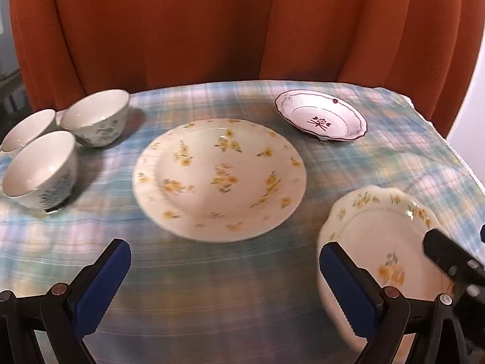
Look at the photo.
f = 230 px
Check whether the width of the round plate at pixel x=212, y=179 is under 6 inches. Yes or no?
No

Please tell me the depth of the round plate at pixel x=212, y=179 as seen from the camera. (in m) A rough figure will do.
Approx. 0.29 meters

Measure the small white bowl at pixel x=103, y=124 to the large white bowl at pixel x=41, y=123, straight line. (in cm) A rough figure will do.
Approx. 18 centimeters

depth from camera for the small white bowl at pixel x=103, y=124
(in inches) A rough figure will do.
Approx. 11 inches

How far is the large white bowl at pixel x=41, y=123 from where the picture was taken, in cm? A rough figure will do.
Approx. 32 centimeters

